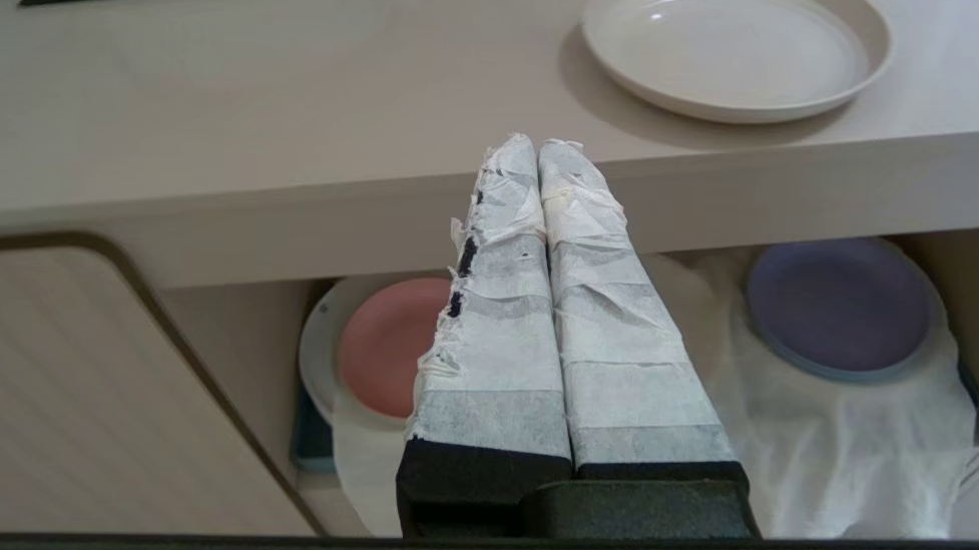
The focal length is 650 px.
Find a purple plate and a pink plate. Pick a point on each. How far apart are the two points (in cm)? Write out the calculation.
Purple plate: at (837, 304), depth ~ 78.8 cm
Pink plate: at (392, 344), depth ~ 81.2 cm
Gap in the image plane ~ 54.5 cm
Depth gap = 81.2 - 78.8 = 2.4 cm
Distance = sqrt(gap in the image plane**2 + depth gap**2) = sqrt(54.5**2 + 2.4**2) = 54.6 cm
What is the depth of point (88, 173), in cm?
43.1
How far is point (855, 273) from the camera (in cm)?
80.7
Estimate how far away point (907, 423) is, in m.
0.721
